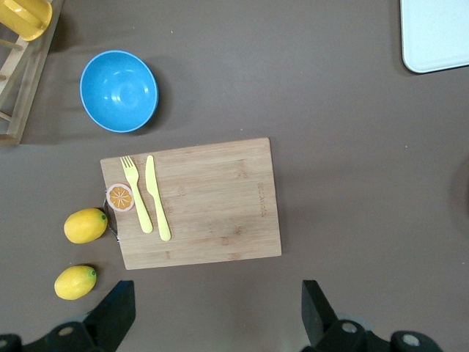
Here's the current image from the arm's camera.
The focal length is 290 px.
Is the gripper lined up with the cutting board located at (217, 187) to within 5 cm? Yes.
Question for the scene: gripper goes 87 cm ahead in its facing direction — is the cutting board located at (217, 187) still beyond it? No.
